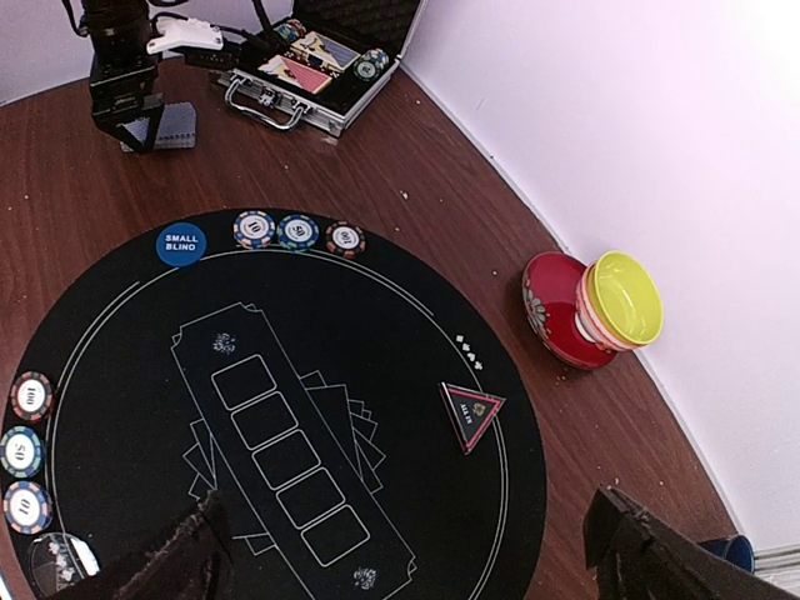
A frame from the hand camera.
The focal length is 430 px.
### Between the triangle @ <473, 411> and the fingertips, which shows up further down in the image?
In the image, the fingertips appear further down.

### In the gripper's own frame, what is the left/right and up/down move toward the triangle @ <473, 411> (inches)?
You'd move 2.3in right and 6.3in down.

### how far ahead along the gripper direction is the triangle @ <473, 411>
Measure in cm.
24.0cm in the pointing direction.

